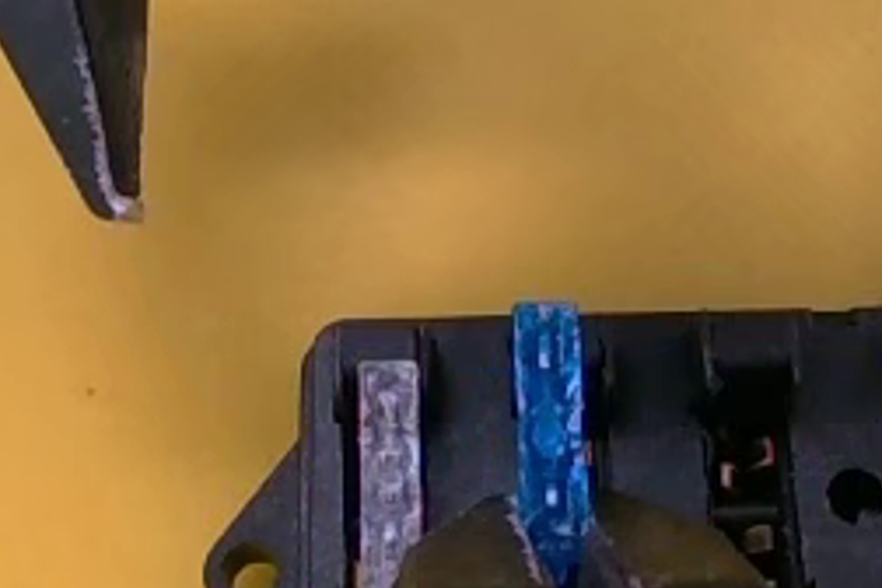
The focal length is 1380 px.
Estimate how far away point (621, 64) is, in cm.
14.8
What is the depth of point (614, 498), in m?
0.101
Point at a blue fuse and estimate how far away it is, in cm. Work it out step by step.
Position in the image: (547, 327)
Edge pixels: (547, 305), (560, 585)
Span in pixels = sqrt((560 - 547)^2 + (585 - 305)^2) = 280 px
Real span: about 2.1 cm
Distance from the camera = focal length * real span / span in pixels = 1380 * 2.1 / 280 = 10.3 cm
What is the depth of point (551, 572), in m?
0.093
